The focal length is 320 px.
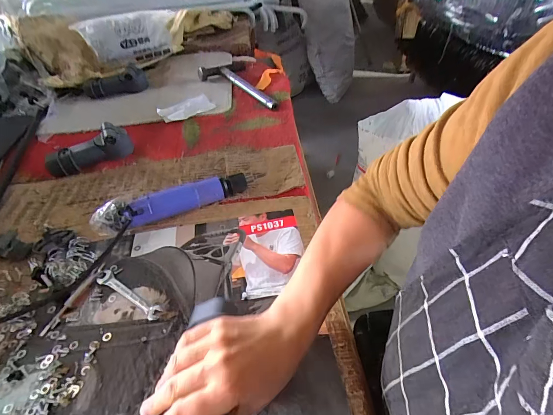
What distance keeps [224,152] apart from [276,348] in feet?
1.465

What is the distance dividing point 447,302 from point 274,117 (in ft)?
2.032

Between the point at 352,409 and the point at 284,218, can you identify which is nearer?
the point at 352,409

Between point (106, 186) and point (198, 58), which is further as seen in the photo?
point (198, 58)

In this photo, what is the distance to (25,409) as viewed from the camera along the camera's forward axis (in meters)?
0.332

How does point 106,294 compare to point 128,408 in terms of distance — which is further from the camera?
point 106,294

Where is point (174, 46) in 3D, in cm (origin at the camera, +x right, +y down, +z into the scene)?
(-29.6, -46.8, 93.2)

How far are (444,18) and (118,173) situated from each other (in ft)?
7.933

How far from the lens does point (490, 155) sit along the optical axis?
193 millimetres

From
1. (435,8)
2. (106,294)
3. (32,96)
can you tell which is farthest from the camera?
(435,8)

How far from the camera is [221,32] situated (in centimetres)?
107.4

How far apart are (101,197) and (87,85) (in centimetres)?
49.1

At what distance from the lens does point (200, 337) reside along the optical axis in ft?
0.915

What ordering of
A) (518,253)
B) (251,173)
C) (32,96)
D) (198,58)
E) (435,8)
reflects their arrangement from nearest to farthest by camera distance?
(518,253) → (251,173) → (32,96) → (198,58) → (435,8)

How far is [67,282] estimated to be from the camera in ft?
1.447

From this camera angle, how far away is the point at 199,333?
0.927 feet

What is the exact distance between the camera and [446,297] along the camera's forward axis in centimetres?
21.6

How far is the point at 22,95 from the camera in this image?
837 millimetres

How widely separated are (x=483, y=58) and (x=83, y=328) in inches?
82.72

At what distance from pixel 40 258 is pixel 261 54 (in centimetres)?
85.3

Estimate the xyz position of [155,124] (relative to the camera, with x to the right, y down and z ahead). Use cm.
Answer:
(-28.4, -19.3, 74.9)

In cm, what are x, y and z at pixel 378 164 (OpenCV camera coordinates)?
(10.9, -4.6, 34.1)

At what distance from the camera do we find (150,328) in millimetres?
389
